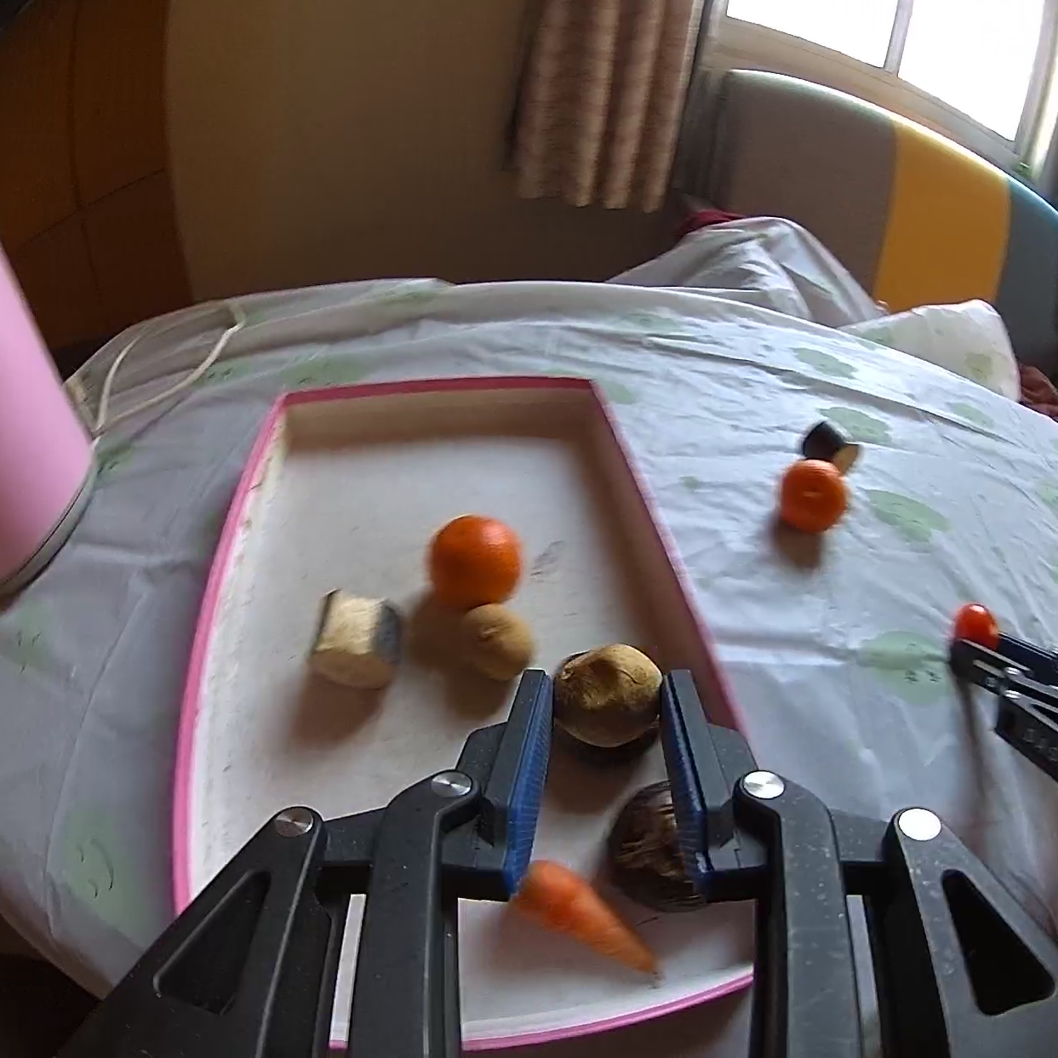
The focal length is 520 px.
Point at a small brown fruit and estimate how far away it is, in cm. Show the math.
Pixel: (500, 644)
Opposite edges: (493, 604), (503, 680)
Span in the image = √((503 - 493)² + (680 - 604)²) = 77 px
Physical span ≈ 2.8 cm
Distance from the camera = focal length · physical span / span in the image = 520 · 2.8 / 77 = 18.9 cm
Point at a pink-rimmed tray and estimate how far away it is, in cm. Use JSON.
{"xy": [353, 476], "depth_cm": 25.4}
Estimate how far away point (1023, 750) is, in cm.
14.5
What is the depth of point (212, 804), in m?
0.128
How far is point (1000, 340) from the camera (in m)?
0.584
